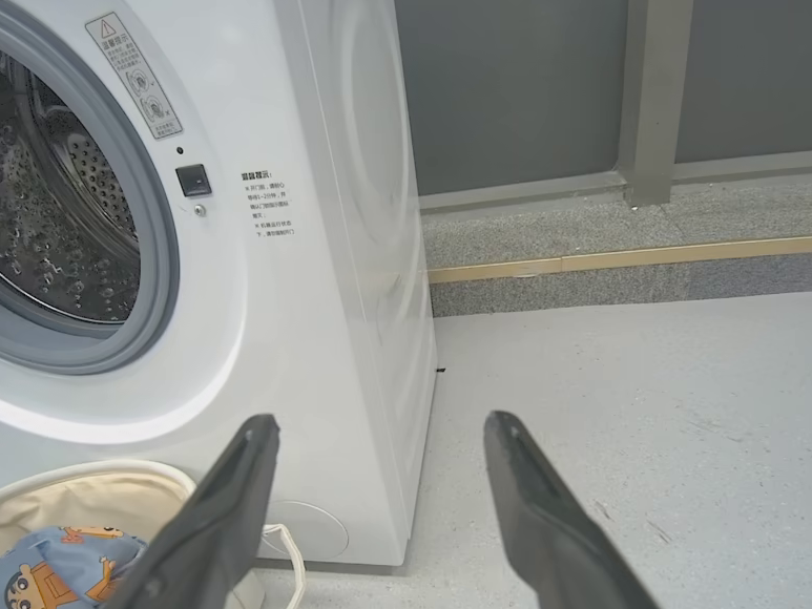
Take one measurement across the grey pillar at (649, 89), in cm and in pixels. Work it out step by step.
Physical span ≈ 11.3 cm
Endpoints: (624, 88), (683, 92)
Apparent span = sqrt((683 - 624)^2 + (92 - 88)^2) = 59 px
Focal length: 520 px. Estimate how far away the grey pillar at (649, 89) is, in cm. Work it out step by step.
Depth = focal length * physical span / apparent span = 520 * 11.3 / 59 = 99.6 cm
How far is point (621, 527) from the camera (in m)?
0.634
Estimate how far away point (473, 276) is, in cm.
107.3
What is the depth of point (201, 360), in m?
0.500
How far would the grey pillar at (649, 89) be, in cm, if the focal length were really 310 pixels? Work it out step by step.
Depth = focal length * physical span / apparent span = 310 * 11.3 / 59 = 59.4 cm
